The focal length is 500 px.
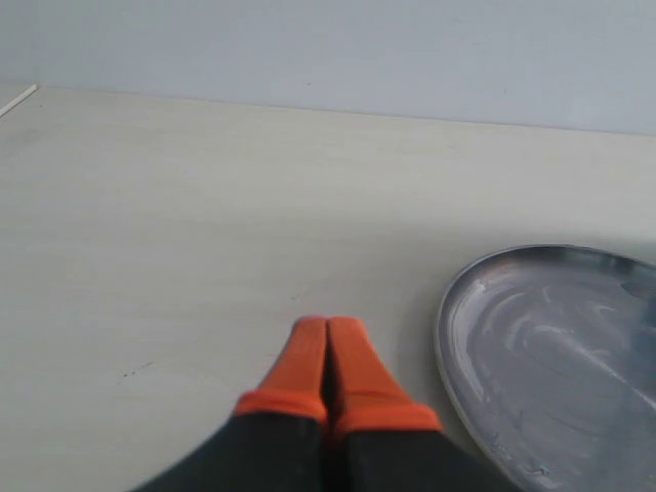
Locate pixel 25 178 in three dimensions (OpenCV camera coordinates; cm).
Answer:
(-27.7, -4.1, 47.1)

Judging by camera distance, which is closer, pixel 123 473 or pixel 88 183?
pixel 123 473

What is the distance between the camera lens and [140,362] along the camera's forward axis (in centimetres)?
31.6

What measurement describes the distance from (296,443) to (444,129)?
603 millimetres

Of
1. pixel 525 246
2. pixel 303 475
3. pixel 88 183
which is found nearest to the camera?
pixel 303 475

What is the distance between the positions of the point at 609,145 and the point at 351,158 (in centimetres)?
33.1

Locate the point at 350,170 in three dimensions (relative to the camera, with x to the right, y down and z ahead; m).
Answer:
(0.026, -0.055, 0.532)

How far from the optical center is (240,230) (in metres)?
0.433

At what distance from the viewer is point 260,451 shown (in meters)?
0.066

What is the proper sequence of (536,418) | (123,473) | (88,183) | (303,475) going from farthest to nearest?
(88,183), (536,418), (123,473), (303,475)

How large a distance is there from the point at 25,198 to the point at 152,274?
0.160 metres

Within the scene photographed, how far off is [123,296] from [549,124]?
21.99 inches

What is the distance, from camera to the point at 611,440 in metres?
0.293

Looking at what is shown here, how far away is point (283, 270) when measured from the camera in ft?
1.295

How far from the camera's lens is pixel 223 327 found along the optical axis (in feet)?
1.126

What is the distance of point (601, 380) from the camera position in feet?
1.073

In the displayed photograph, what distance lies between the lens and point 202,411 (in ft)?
0.957

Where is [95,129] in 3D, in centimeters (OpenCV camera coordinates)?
(-25.3, -10.3, 56.0)

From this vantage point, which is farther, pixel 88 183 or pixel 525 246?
pixel 88 183

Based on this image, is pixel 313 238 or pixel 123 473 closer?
pixel 123 473

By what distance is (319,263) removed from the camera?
15.89 inches

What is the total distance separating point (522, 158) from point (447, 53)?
15.4cm
